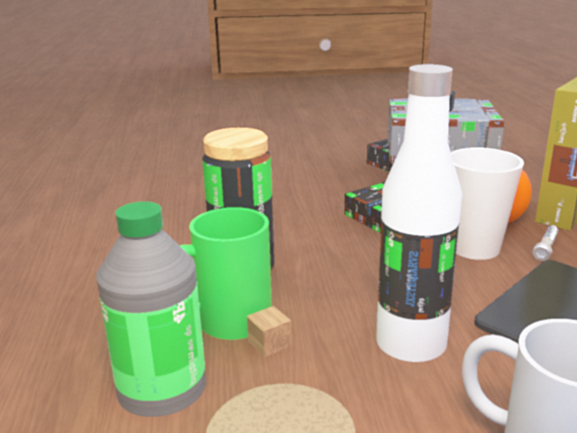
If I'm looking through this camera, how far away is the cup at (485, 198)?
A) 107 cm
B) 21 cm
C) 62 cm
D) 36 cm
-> C) 62 cm
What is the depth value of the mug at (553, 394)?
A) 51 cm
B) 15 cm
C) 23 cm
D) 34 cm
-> D) 34 cm
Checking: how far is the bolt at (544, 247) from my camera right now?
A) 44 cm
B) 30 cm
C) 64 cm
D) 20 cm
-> C) 64 cm
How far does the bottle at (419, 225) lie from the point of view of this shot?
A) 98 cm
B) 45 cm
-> B) 45 cm
